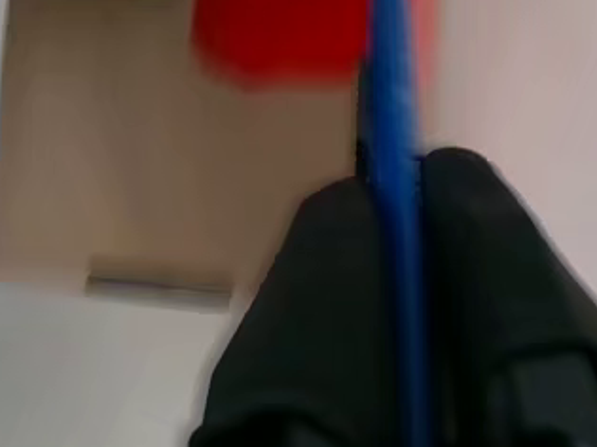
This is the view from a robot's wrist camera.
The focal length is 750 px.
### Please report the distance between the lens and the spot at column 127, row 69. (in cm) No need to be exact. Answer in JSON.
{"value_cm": 14}

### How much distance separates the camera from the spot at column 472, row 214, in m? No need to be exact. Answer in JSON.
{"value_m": 0.07}

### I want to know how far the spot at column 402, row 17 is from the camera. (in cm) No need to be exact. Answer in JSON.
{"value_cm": 10}

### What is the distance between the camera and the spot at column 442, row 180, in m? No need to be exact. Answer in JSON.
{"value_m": 0.08}

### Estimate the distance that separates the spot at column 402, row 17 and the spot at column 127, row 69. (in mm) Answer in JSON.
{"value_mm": 61}

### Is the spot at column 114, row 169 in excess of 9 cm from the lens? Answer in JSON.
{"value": true}

